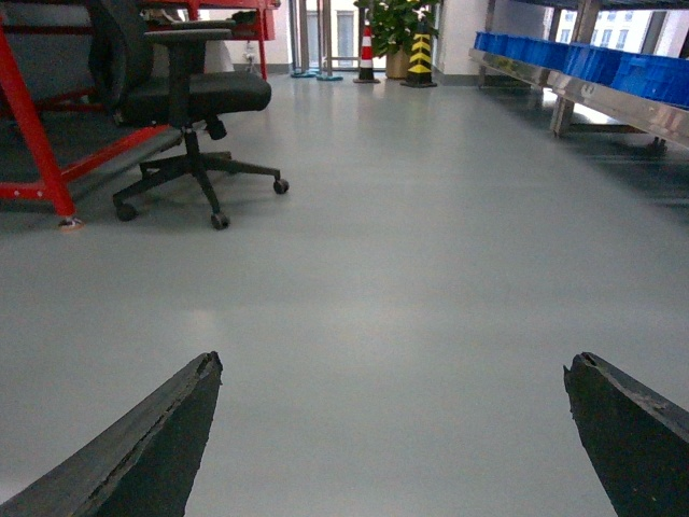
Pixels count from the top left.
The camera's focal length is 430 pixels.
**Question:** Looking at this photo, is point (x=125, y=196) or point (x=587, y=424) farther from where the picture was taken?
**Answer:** Point (x=125, y=196)

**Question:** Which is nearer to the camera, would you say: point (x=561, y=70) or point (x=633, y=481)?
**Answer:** Point (x=633, y=481)

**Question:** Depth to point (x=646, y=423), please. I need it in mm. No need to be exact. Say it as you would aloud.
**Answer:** Seventy-five millimetres

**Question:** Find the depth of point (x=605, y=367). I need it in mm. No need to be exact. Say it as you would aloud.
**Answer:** Eighty-nine millimetres

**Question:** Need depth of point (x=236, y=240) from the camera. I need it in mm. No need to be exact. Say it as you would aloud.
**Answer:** One thousand four hundred nineteen millimetres

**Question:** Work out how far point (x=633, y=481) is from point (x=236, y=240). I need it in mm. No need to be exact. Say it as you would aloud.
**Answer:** One thousand four hundred fourteen millimetres

